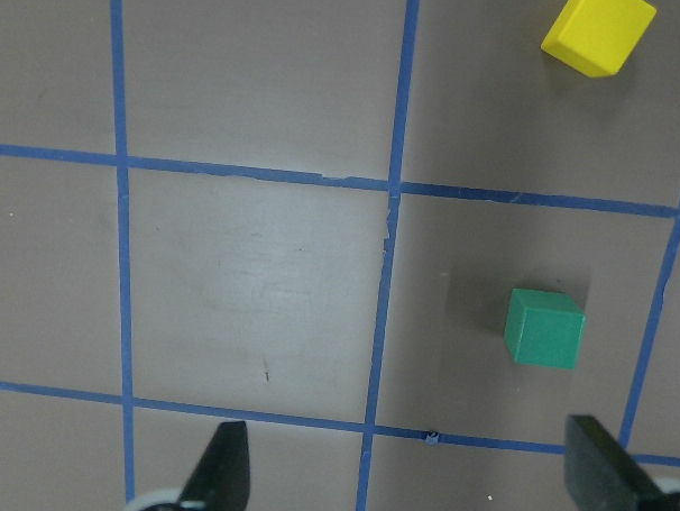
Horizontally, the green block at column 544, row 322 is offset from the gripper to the right.
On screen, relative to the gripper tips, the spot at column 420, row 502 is lower.
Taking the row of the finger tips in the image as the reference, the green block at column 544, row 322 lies above it.
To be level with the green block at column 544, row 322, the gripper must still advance 10 in.
